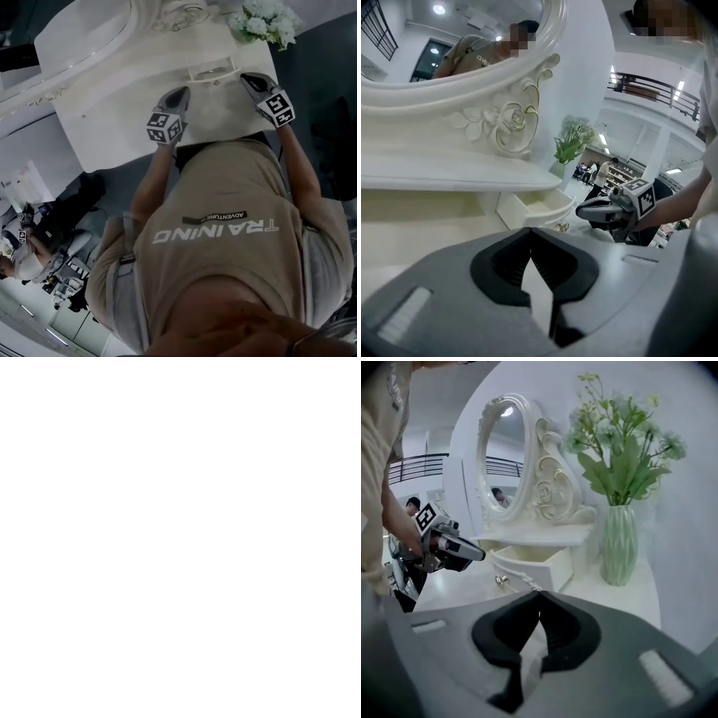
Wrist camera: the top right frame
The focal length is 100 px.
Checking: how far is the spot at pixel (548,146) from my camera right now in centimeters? 36.9
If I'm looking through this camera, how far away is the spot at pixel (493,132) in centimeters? 20.5
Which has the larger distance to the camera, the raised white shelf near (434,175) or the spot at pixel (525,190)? spot at pixel (525,190)
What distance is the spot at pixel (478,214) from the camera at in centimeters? 16.7
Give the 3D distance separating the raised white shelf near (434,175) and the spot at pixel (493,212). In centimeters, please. 12.0
